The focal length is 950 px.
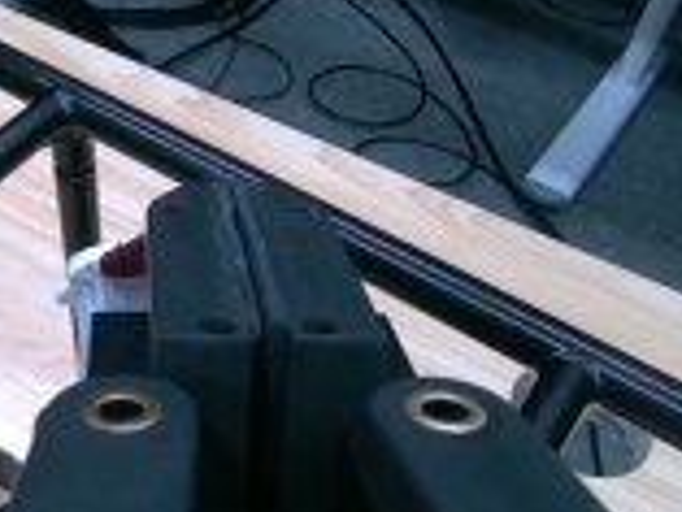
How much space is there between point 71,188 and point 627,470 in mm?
255

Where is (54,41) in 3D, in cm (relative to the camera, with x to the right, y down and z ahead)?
(-15.1, -11.4, 47.9)

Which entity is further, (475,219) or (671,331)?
(475,219)

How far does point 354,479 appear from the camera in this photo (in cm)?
7.9

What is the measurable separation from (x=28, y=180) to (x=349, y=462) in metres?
0.358

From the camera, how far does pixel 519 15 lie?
5.868 ft

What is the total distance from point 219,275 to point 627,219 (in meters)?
1.411

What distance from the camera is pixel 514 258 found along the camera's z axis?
1.380 feet

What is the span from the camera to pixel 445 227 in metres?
0.427

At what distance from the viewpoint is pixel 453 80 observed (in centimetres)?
162.0

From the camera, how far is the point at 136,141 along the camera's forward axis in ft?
0.490

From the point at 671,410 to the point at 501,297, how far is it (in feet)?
0.080

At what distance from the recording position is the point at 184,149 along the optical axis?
0.481 feet

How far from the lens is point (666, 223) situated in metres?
1.443

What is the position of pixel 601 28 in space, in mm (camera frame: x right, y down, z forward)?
(451, -408, 1792)

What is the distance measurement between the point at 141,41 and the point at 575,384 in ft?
5.037

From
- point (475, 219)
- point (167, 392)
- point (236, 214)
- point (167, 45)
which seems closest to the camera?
point (167, 392)

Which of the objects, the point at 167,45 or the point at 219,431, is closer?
the point at 219,431

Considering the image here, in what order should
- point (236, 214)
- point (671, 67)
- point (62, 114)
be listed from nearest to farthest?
point (236, 214) < point (62, 114) < point (671, 67)

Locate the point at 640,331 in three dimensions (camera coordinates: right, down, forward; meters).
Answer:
(0.114, 0.030, 0.402)

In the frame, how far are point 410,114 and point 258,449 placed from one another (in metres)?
1.476

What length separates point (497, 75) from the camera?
1.643m
